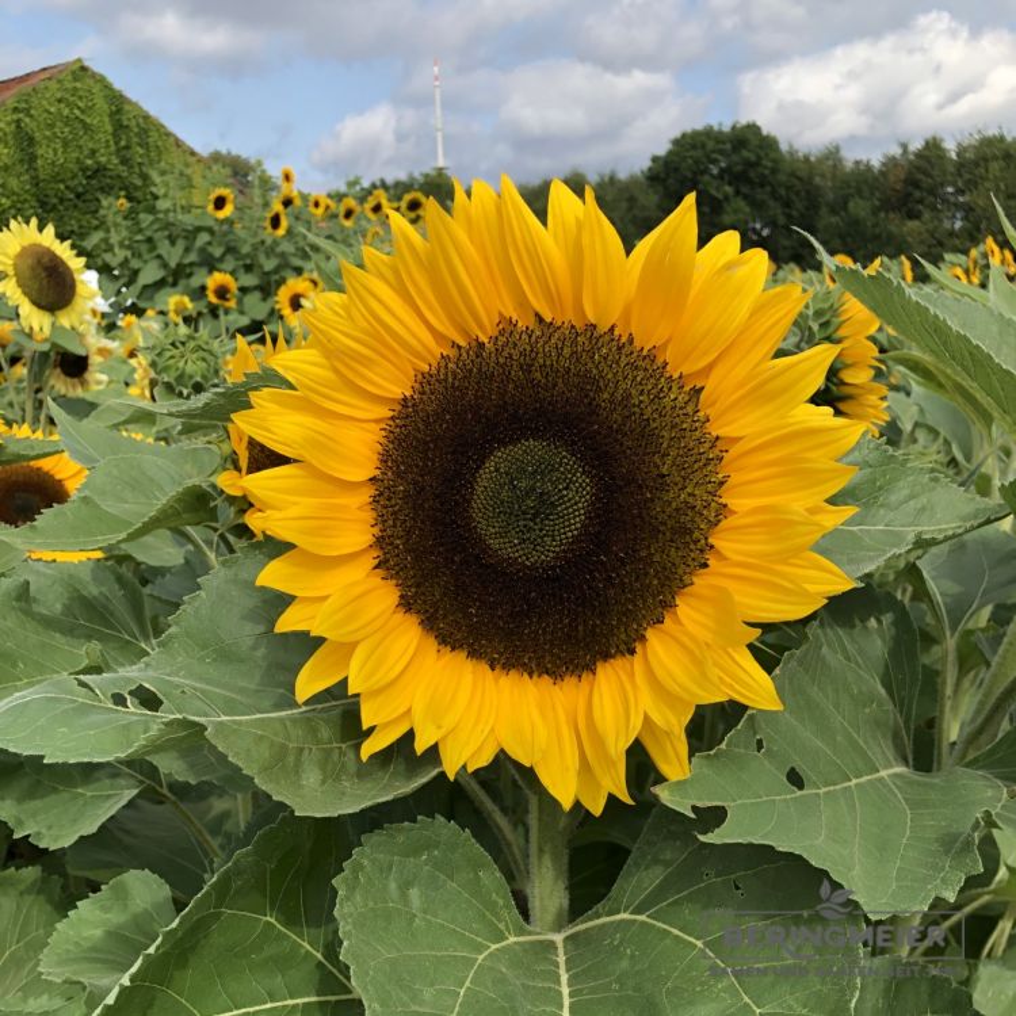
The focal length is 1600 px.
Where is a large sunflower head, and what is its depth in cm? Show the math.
Location: (549, 488)
Edges: (365, 753), (738, 239)
Span in the image = √((738 − 365)² + (753 − 239)²) = 635 px
Actual span ≈ 23.2 cm
Distance from the camera = focal length × actual span ÷ span in the image = 1600 × 23.2 ÷ 635 = 58.5 cm
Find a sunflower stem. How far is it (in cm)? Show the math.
Location: (547, 863)
Edges: (543, 790), (549, 931)
Span in the image = √((549 − 543)² + (931 − 790)²) = 141 px
Actual span ≈ 5.3 cm
Distance from the camera = focal length × actual span ÷ span in the image = 1600 × 5.3 ÷ 141 = 60.1 cm
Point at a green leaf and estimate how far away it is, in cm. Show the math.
Location: (260, 698)
Edges: (182, 608), (369, 803)
Span in the image = √((369 − 182)² + (803 − 608)²) = 270 px
Actual span ≈ 9.9 cm
Distance from the camera = focal length × actual span ÷ span in the image = 1600 × 9.9 ÷ 270 = 58.7 cm
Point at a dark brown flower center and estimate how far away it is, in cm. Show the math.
Location: (546, 496)
Edges: (427, 629), (663, 363)
Span in the image = √((663 − 427)² + (629 − 363)²) = 356 px
Actual span ≈ 13.1 cm
Distance from the camera = focal length × actual span ÷ span in the image = 1600 × 13.1 ÷ 356 = 58.9 cm
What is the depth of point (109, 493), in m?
0.741
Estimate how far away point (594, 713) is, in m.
0.574
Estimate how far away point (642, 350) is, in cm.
58.4
